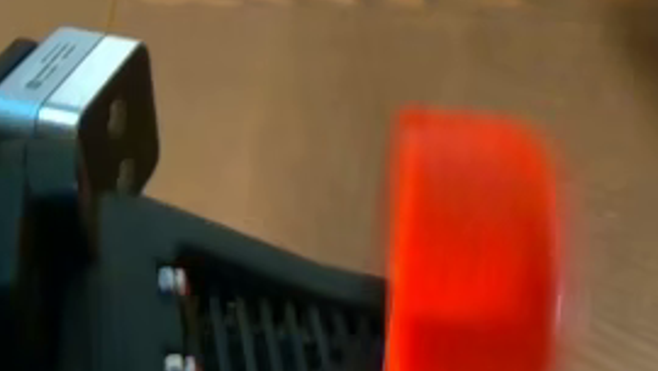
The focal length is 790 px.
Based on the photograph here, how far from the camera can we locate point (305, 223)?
1.575 ft

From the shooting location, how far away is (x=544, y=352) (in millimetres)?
108

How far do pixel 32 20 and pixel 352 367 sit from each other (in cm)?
74.9

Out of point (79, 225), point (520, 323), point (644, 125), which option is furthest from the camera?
point (644, 125)

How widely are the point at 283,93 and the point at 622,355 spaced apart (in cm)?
30.1

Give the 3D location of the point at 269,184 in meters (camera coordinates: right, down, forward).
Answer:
(-0.038, 0.000, 0.523)

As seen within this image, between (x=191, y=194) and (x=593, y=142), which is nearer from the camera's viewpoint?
(x=593, y=142)

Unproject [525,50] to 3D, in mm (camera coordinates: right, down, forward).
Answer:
(88, -60, 352)

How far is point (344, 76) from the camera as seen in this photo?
0.467 meters

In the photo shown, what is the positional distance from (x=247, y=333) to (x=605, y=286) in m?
0.190

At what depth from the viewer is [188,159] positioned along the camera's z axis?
2.071 ft

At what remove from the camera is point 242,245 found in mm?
159

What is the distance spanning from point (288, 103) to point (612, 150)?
255mm

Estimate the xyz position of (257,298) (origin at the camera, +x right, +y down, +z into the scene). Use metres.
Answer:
(-0.014, 0.023, 0.157)

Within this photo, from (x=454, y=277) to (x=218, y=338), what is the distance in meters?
0.057

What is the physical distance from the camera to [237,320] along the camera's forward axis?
0.153m

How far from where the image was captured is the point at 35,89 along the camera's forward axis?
0.556 ft

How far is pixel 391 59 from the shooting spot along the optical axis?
0.433 meters

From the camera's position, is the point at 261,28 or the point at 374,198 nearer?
the point at 374,198

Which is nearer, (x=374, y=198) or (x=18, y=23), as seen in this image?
(x=374, y=198)

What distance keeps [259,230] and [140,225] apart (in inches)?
14.64

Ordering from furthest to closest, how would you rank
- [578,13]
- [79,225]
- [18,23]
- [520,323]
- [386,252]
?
1. [18,23]
2. [386,252]
3. [578,13]
4. [79,225]
5. [520,323]

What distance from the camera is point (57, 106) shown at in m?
0.164
